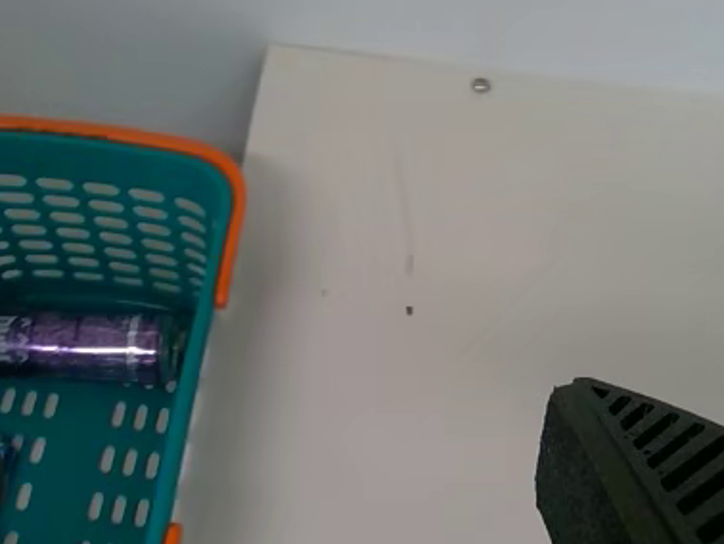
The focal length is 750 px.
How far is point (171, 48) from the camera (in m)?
0.604
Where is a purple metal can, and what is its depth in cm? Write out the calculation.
Location: (133, 347)
Edge pixels: (74, 376), (76, 315)
Size in pixels = sqrt((76 - 74)**2 + (376 - 315)**2) = 61 px
True size ~ 4.7 cm
Distance from the camera = focal length * true size / size in pixels = 750 * 4.7 / 61 = 57.8 cm
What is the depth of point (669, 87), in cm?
57.9
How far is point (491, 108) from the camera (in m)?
0.568
